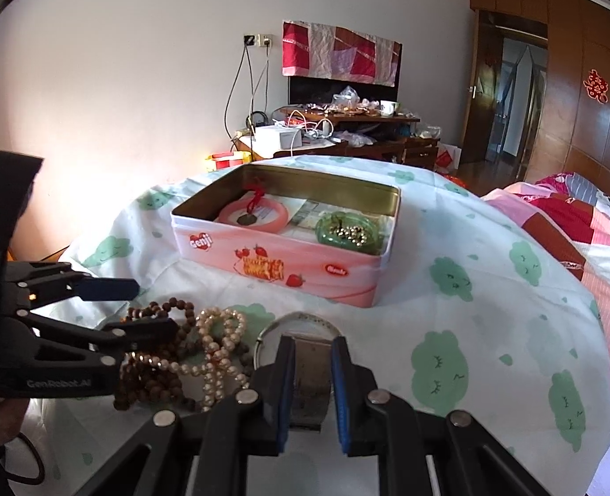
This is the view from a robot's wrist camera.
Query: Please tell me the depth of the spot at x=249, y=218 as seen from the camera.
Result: about 30.7 centimetres
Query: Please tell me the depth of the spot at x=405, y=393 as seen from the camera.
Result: about 14.0 centimetres
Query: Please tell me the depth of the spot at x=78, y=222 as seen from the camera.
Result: about 118.5 centimetres
